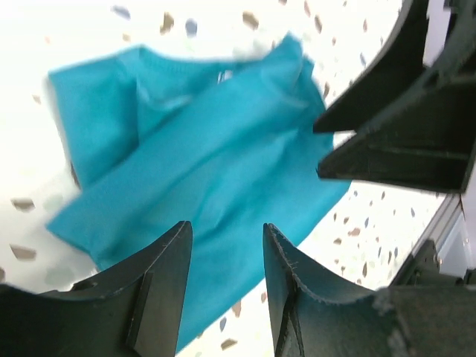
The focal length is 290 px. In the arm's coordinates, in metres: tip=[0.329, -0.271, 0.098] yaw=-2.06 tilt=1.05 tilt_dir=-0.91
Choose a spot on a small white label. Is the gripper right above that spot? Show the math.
Small white label: pixel (439, 15)
Spot straight below the gripper: (160, 219)
Offset right in the image ≈ 0.128 m
Offset up in the image ≈ 0.137 m
Image right, in the arm's axes = (cos(yaw), sin(yaw)) = (cos(-2.06), sin(-2.06)) = (-0.470, -0.883)
Image up, in the arm's axes = (-sin(yaw), cos(yaw)) = (0.883, -0.470)
Move = offset right × image right + offset up × image up = 0.128 × (-0.470, -0.883) + 0.137 × (0.883, -0.470) = (0.061, -0.177) m
New position = tip + move = (0.329, -0.271) + (0.061, -0.177) = (0.390, -0.448) m
Distance to move = √(0.061² + (-0.177)²) = 0.187 m
Lined up (within 0.02 m)? 0.187 ≥ 0.02, so no
